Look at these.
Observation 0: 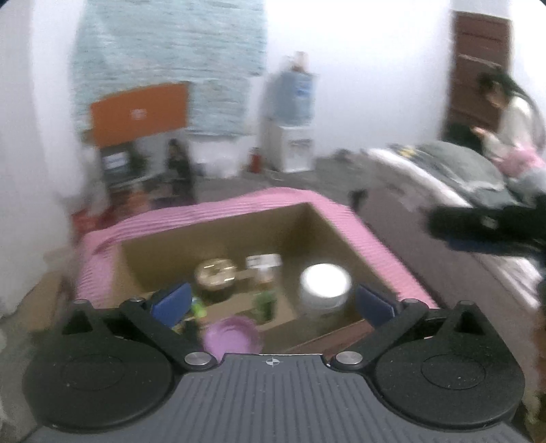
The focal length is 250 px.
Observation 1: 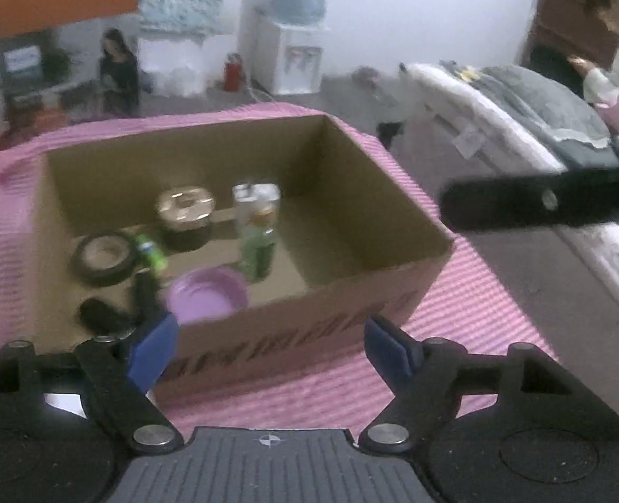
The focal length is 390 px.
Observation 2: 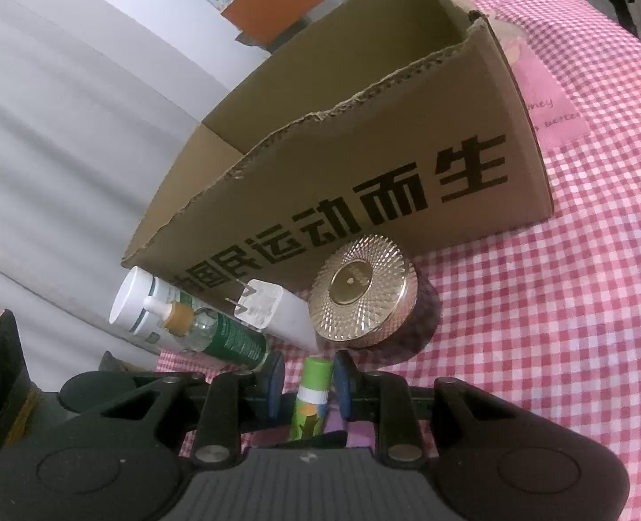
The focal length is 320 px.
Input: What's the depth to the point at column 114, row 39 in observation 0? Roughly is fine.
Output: 103 centimeters
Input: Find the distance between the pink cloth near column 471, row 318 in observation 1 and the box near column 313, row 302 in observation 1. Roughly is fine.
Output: 22 centimeters
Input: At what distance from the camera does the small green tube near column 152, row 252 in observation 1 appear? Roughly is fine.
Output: 35 centimeters
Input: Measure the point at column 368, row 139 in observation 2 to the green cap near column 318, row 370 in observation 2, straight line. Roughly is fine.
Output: 10 centimeters
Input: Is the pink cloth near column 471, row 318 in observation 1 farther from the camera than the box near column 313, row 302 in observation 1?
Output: yes
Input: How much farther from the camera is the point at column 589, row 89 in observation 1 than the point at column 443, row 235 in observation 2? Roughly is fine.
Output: 82 centimeters
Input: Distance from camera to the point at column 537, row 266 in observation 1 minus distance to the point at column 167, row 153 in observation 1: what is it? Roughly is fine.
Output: 27 centimeters
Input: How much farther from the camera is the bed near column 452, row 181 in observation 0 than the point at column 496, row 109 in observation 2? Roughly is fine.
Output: 53 centimeters
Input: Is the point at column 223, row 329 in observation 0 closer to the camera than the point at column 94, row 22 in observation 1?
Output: yes
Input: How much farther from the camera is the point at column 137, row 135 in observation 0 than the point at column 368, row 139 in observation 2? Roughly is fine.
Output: 79 centimeters
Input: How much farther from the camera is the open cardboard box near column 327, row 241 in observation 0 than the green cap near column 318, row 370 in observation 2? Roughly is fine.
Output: 22 centimeters
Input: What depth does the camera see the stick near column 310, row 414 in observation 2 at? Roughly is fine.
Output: 13 centimeters
